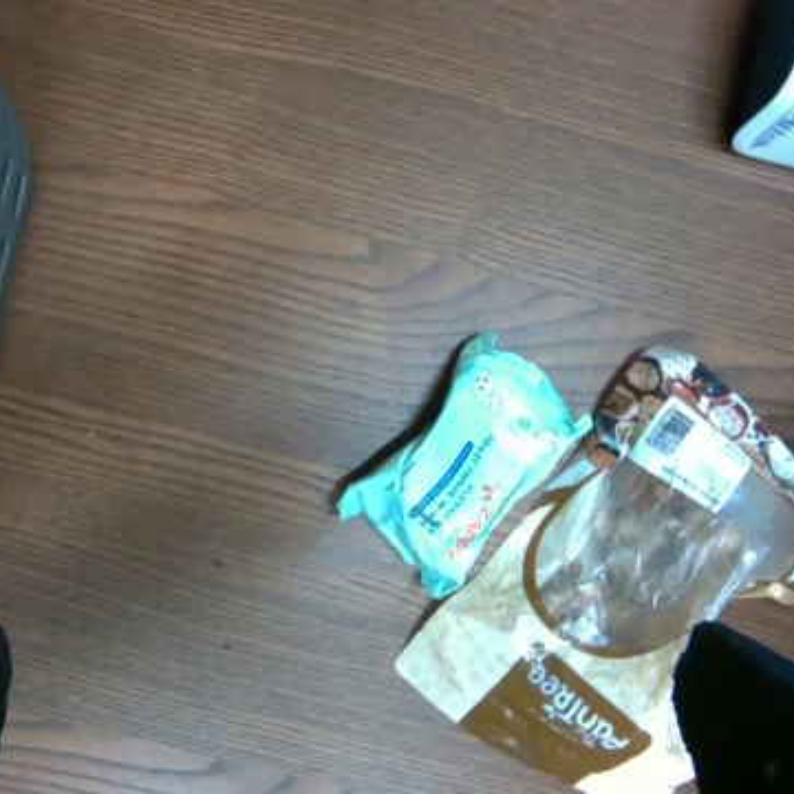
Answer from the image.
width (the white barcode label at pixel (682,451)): 5.1 cm
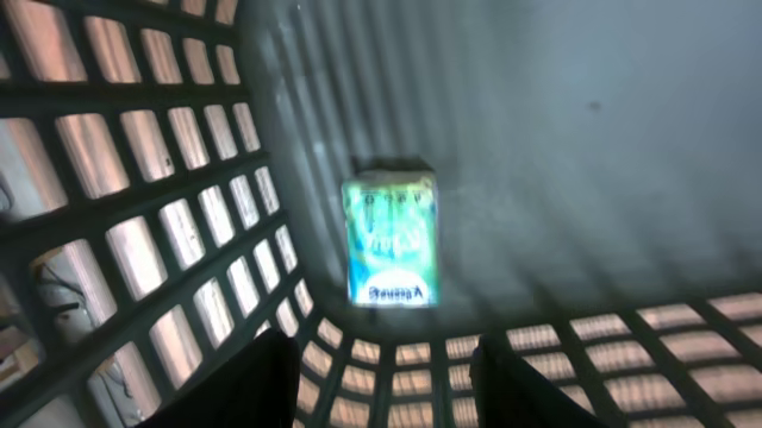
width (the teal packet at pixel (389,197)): 4.8 cm
